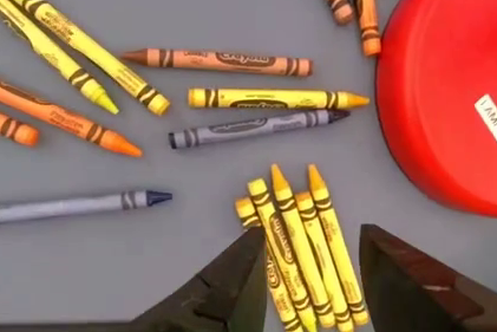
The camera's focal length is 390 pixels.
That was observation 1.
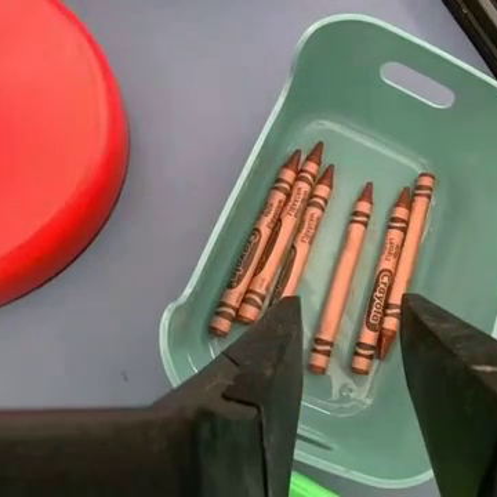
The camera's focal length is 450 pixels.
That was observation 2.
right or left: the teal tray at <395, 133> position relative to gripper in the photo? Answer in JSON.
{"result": "right"}
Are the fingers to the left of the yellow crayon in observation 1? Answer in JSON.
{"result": false}
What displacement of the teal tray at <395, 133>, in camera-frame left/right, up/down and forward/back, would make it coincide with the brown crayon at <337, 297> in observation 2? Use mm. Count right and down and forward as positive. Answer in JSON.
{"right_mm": -29, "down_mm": 77, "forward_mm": -20}
